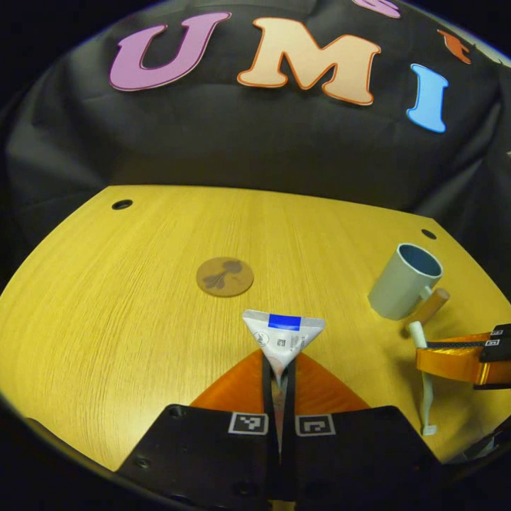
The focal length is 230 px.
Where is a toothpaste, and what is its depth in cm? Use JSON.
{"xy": [284, 334], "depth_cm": 12.4}
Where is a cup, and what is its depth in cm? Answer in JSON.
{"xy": [414, 270], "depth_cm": 23.7}
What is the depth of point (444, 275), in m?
0.420
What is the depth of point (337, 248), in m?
0.423
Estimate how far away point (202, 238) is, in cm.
37.7
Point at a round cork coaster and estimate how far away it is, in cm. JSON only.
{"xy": [224, 277], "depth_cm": 31.0}
